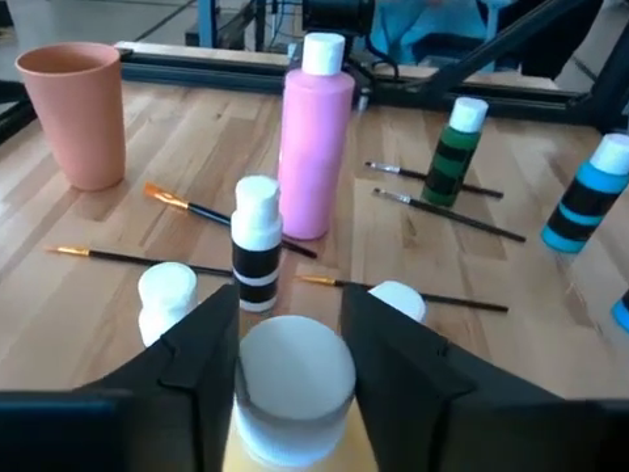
**To guard the tall pink bottle at [319, 85] against a sideways collision with the orange cup at [83, 78], on which side of the tall pink bottle at [319, 85] should a bumper go, right or left?
[A] right [B] left**
B

**A curtain drawn sideways across the camera's view hides the tall pink bottle at [319, 85] sooner than the orange cup at [83, 78]. Was it drawn from the right or left?
[A] right [B] left**
A

